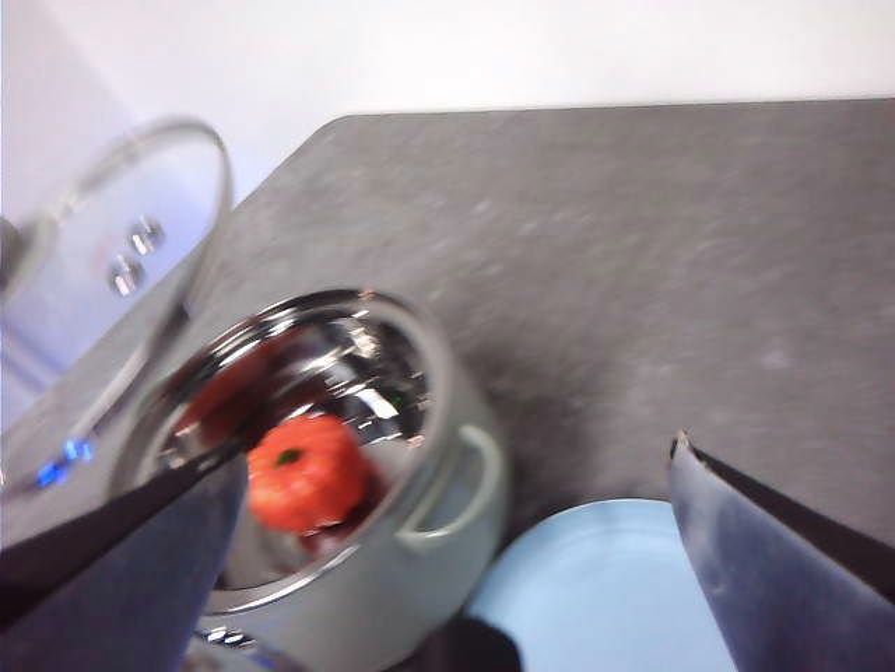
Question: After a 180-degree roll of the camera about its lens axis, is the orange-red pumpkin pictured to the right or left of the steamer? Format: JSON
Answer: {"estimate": "right"}

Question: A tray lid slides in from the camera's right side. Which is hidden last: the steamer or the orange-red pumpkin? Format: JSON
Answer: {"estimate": "the orange-red pumpkin"}

